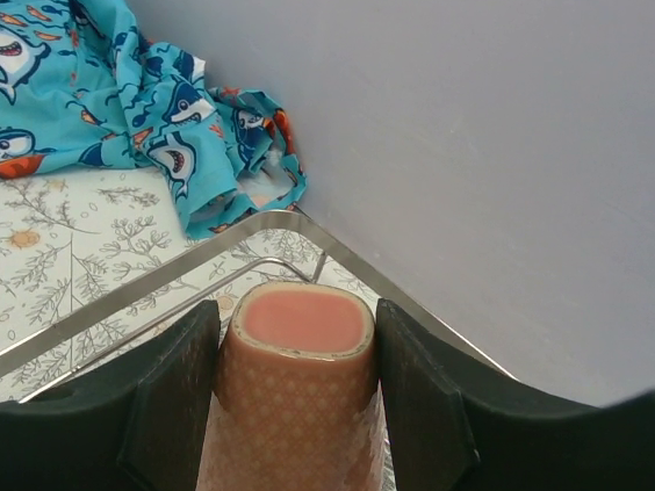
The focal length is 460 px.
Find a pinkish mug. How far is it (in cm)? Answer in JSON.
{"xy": [293, 456], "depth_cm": 11.8}
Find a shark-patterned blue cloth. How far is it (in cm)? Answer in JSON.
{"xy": [50, 81], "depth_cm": 41.5}
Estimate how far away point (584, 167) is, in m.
0.245
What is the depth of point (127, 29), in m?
0.420
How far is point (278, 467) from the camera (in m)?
0.119
